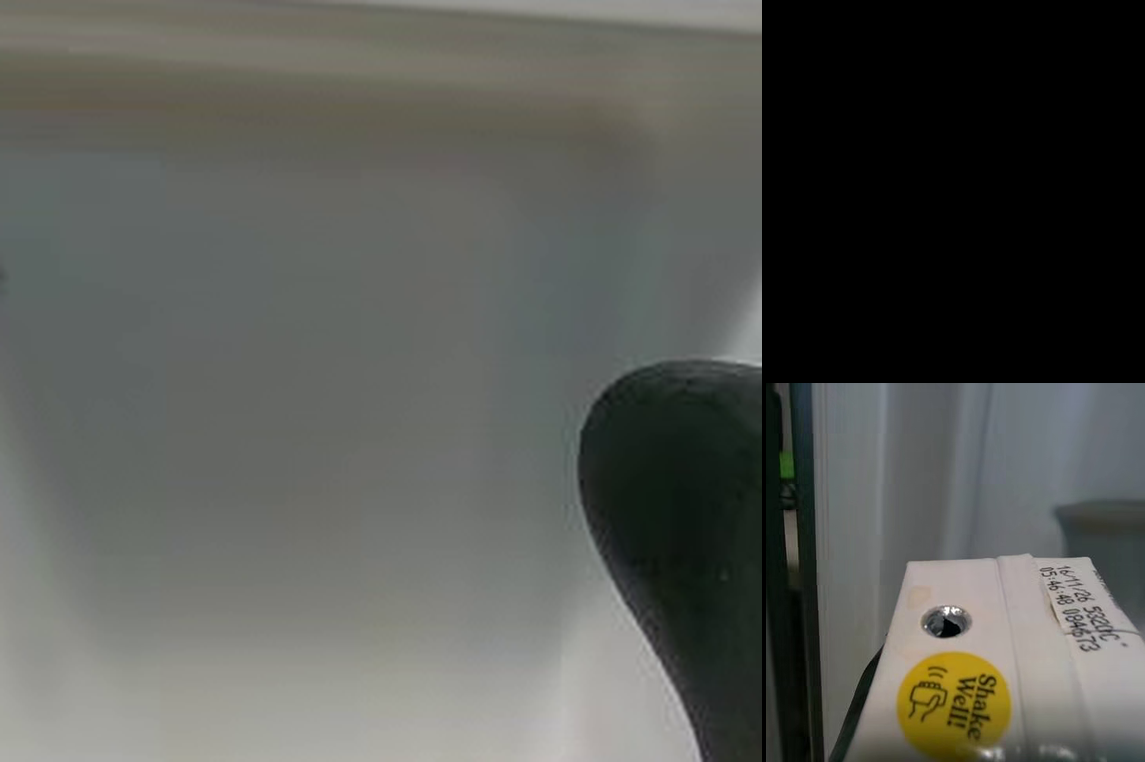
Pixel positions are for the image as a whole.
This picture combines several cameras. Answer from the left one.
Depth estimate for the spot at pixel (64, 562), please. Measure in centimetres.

30.3 centimetres.

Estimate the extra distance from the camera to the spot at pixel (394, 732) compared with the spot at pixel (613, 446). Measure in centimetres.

21.8 centimetres.

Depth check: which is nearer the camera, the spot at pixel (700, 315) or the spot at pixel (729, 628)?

The spot at pixel (729, 628).

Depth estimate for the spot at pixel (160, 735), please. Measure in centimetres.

31.6 centimetres.

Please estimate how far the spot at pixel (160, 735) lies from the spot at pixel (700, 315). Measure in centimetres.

16.2 centimetres.

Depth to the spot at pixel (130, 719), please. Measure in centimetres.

31.4 centimetres.

